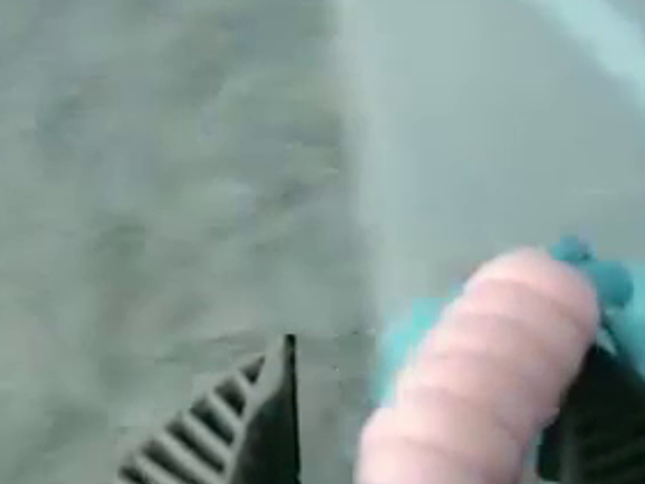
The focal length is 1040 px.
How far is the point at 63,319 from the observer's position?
0.754ft

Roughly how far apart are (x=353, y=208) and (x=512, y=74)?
0.049 meters

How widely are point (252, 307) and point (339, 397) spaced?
2.9 cm

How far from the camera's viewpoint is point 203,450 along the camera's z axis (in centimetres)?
10.8

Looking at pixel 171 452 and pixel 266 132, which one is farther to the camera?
pixel 266 132

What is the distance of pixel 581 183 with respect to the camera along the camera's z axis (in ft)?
0.691

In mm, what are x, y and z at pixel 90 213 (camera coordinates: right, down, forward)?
(-53, -7, 245)

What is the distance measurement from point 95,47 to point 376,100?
82mm

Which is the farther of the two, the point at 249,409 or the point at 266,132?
the point at 266,132

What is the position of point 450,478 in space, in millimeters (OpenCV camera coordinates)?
(12, 23, 102)

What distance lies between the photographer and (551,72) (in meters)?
0.233

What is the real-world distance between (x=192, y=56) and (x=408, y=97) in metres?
0.061

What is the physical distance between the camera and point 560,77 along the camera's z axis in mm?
231

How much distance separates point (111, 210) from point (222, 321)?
44 millimetres

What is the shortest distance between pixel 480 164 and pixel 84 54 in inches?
4.53

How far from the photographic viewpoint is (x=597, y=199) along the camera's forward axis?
20.6 cm

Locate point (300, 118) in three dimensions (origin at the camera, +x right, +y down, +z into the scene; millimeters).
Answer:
(-5, -29, 245)

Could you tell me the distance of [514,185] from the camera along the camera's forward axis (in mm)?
217

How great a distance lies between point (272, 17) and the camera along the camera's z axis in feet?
0.874

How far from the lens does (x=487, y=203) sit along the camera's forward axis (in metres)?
0.217
